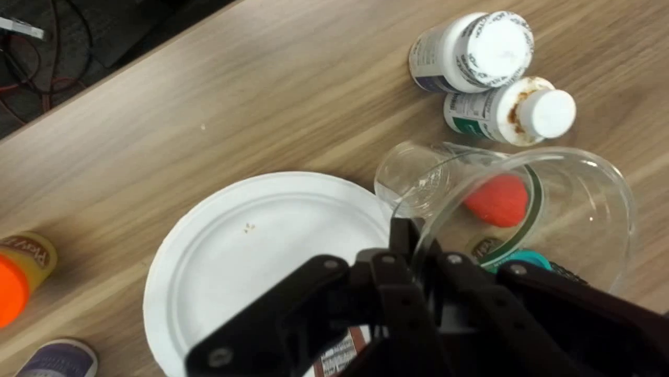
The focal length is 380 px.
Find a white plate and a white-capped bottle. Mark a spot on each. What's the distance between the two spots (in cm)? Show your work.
White plate: pixel (284, 218), depth ≈ 30.0 cm
White-capped bottle: pixel (470, 55), depth ≈ 20.8 cm
Offset in the image plane ≈ 14.8 cm
Depth offset = 30.0 - 20.8 = 9.2 cm
Straight-line distance = √(offset in the image plane² + depth offset²) = √(14.8² + 9.2²) = 17.4 cm
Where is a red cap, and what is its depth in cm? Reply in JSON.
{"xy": [14, 291], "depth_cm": 23.0}
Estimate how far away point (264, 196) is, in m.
0.28
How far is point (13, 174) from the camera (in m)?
0.26
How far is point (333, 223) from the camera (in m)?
0.31
